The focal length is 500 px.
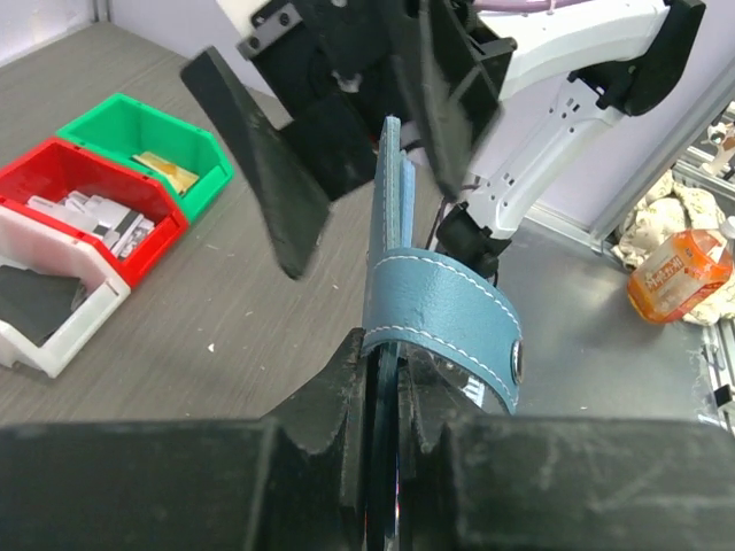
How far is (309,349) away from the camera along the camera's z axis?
23.91 inches

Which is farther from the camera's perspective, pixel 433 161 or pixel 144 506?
pixel 433 161

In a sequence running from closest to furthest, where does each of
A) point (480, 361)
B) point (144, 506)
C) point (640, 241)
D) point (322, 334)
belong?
point (144, 506), point (480, 361), point (322, 334), point (640, 241)

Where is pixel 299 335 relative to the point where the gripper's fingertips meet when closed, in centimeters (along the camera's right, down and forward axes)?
(-8.7, 5.5, 46.6)

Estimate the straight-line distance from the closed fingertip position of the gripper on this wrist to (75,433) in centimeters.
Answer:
11.8

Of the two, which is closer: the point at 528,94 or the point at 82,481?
the point at 82,481

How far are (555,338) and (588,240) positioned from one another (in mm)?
273

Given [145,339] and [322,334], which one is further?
[322,334]

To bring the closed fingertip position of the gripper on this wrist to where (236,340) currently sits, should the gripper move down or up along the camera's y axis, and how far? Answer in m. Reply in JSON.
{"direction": "down", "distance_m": 0.057}

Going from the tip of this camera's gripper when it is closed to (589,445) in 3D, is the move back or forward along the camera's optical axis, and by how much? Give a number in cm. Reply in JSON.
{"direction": "back", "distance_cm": 11.7}

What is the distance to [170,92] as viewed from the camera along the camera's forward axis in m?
0.846

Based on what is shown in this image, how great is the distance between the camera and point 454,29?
21.9 centimetres

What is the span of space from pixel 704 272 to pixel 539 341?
0.893 feet

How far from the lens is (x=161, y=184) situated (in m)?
0.606

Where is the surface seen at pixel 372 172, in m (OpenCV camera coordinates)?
(0.003, -0.055, 0.267)

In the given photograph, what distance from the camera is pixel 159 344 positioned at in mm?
558

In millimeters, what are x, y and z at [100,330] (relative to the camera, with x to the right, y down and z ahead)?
(-290, 59, 550)

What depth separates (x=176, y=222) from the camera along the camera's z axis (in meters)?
0.624

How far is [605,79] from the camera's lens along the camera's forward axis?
0.487 meters

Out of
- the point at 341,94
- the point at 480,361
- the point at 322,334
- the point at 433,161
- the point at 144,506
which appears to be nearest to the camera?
the point at 144,506

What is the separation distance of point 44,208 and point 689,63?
0.890 metres

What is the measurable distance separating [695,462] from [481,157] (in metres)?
0.931

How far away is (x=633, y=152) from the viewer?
816 mm

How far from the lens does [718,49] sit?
67.8 cm

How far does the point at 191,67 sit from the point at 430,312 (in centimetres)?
19.5

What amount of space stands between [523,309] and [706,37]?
460 mm

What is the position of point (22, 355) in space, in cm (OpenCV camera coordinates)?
(-32.2, 7.5, 47.3)
